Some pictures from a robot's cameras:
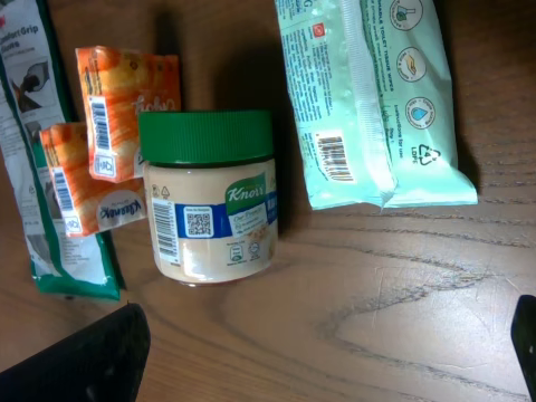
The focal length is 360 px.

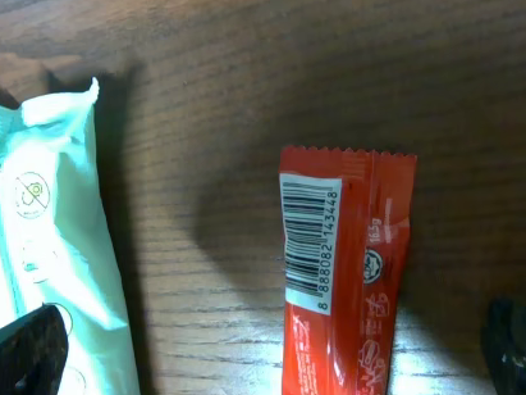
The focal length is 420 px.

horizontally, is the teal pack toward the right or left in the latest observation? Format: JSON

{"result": "left"}

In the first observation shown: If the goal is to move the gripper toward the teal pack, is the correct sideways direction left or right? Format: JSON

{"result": "right"}

